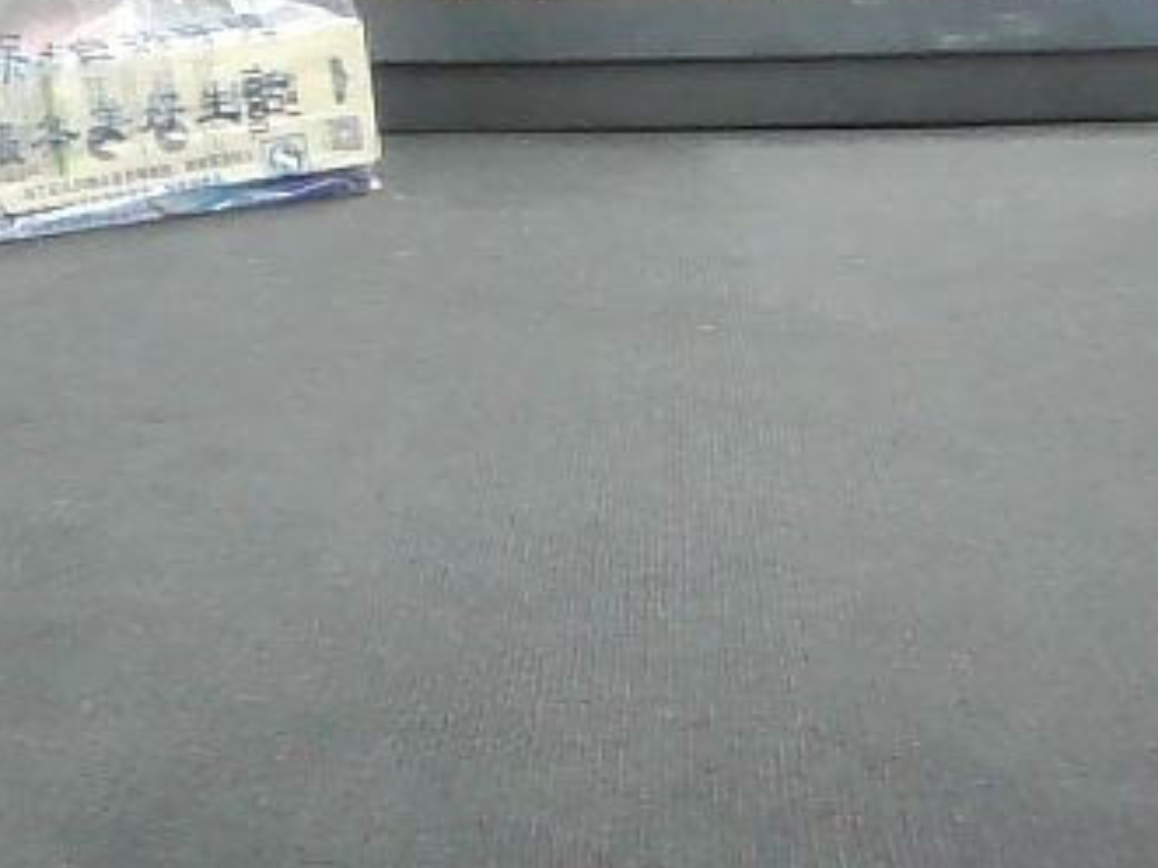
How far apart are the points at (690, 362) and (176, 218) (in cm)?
34.4
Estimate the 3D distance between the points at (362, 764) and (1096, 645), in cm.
17.6
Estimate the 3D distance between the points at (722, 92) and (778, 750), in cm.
73.9
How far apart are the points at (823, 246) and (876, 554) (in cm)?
33.1
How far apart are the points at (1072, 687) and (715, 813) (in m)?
0.097
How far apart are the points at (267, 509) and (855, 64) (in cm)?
63.0
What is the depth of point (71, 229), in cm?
82.8
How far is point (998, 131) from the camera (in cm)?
101.3
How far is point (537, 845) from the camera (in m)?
0.343
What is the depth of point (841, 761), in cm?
36.8
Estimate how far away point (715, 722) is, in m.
0.383
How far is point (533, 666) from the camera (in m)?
0.411
